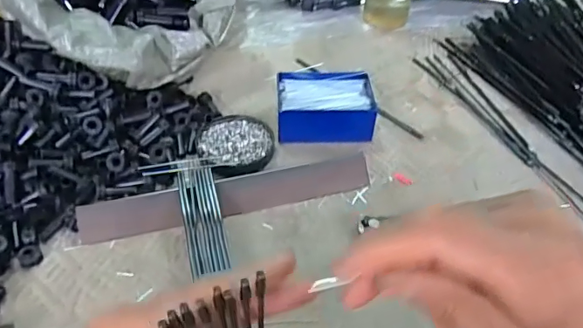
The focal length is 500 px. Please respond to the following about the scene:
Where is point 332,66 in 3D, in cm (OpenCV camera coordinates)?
(5.7, -13.7, 70.2)

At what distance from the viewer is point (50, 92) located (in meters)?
0.504

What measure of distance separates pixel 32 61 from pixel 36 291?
235 millimetres

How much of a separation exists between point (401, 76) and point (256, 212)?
0.324 m

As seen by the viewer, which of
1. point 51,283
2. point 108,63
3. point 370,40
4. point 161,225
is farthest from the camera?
point 370,40

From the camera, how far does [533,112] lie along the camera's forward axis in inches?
24.47

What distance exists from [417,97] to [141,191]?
367mm

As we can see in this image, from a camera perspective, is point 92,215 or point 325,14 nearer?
point 92,215

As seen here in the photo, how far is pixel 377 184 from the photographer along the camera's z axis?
0.524 meters

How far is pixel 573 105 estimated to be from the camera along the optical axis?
60.0 centimetres

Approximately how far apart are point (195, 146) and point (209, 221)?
0.391ft

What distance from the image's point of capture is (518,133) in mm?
598

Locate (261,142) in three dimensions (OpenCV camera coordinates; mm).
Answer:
(-34, -24, 555)

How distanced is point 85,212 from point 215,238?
12.5cm

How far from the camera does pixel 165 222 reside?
481 millimetres

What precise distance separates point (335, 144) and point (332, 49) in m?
0.214

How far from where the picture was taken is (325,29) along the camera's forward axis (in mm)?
777

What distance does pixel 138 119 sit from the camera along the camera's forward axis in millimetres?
548

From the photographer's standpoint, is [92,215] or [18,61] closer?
[92,215]

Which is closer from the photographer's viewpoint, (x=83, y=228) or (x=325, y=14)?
(x=83, y=228)

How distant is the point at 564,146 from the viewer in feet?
1.910

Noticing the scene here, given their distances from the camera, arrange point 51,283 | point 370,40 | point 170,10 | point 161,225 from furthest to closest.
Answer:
point 370,40, point 170,10, point 161,225, point 51,283

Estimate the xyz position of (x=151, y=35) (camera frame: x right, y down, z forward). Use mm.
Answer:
(-155, -143, 552)
